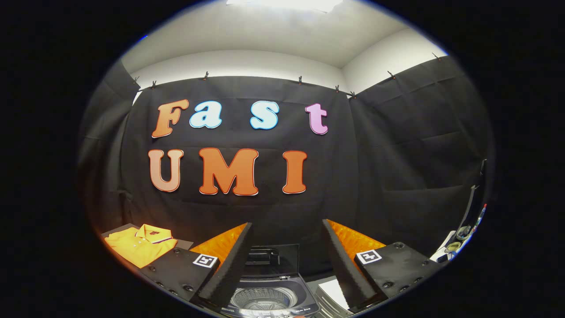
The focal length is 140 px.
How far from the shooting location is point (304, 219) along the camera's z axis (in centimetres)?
91.4

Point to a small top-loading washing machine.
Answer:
(267, 298)

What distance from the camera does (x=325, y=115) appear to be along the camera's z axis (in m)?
1.036

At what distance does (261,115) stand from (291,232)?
0.949 meters

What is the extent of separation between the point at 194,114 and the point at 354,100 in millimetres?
1348

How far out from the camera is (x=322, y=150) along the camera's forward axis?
0.989 meters

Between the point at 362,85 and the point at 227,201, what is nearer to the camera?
the point at 227,201

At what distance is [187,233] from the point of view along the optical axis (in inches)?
26.34

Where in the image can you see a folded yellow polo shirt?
(140,244)

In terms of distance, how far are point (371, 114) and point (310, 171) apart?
2.482 feet

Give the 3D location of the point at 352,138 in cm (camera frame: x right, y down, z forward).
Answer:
(54.6, -22.4, 108.6)

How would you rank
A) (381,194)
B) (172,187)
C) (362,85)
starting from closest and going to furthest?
(172,187), (381,194), (362,85)

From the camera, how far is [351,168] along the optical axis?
3.414 ft

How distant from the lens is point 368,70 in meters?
1.170

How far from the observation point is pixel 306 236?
913 millimetres

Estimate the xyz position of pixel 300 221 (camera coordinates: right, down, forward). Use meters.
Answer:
(0.096, 0.475, 0.905)

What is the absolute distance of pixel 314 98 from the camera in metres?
1.036

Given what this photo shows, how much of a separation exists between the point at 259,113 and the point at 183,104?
0.591 metres

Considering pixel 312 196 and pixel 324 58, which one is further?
pixel 324 58
